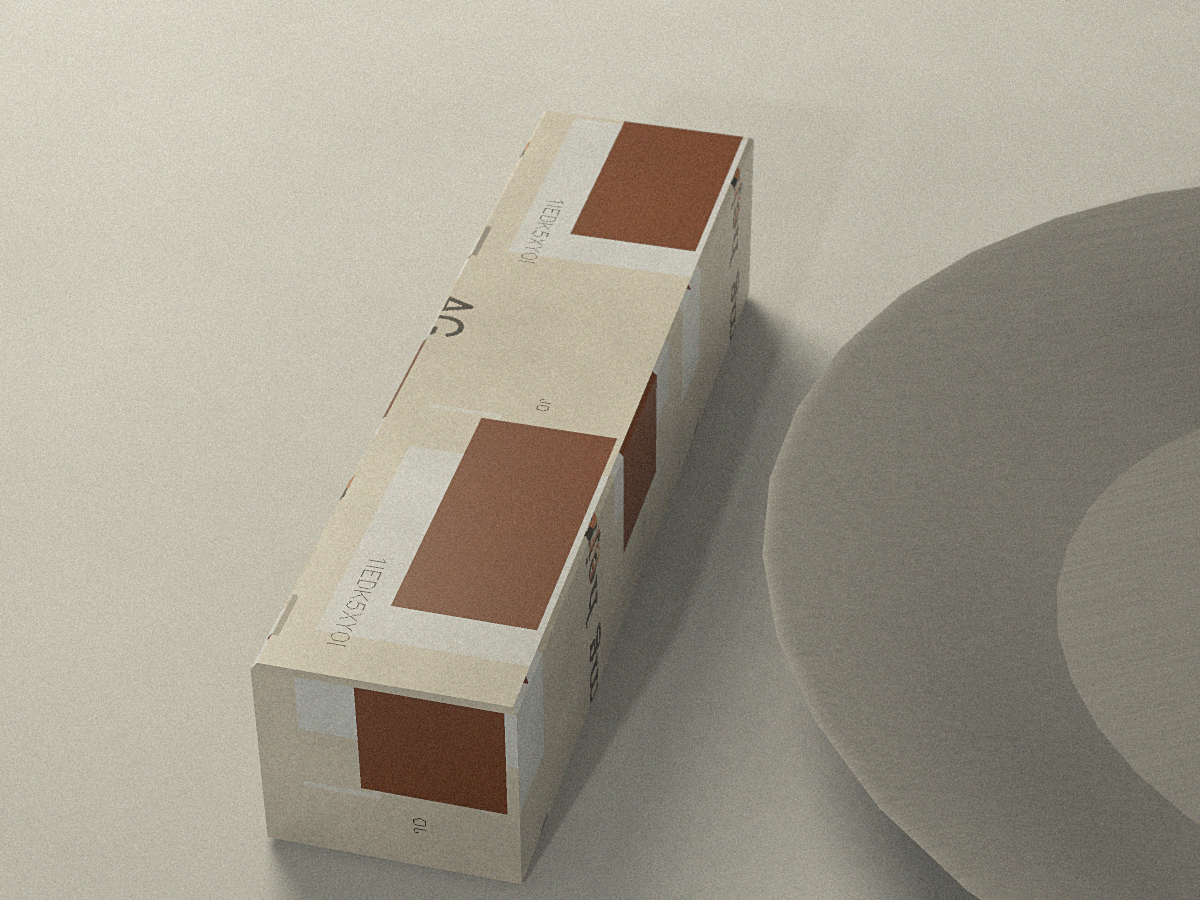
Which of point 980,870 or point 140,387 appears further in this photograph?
point 140,387

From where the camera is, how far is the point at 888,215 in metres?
0.608

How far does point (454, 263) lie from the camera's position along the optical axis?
1.952 feet

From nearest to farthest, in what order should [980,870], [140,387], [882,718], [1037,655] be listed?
[980,870]
[882,718]
[1037,655]
[140,387]

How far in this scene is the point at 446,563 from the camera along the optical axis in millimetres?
462

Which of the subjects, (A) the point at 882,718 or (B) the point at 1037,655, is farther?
(B) the point at 1037,655

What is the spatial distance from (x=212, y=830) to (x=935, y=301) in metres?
0.172

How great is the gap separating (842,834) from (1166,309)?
0.145 m

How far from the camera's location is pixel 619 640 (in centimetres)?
50.3

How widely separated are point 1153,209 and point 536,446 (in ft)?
0.504

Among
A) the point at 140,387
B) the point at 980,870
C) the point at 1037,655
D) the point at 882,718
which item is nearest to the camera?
the point at 980,870

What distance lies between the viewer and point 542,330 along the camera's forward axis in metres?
0.512

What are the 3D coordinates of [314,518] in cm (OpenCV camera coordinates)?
(-5.1, 1.2, 53.0)

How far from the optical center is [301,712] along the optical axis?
44.6 centimetres

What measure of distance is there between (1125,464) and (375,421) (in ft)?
0.456

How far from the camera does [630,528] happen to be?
50.0cm

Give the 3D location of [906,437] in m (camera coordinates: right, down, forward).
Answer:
(0.054, -0.002, 0.523)

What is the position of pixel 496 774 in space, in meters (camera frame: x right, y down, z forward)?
(-0.016, 0.049, 0.444)

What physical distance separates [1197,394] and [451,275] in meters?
0.150

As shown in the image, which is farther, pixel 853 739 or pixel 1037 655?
pixel 1037 655

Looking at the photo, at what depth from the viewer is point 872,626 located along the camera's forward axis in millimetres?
482

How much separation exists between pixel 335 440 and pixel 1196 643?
0.162 metres

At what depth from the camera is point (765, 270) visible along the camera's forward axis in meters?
0.592
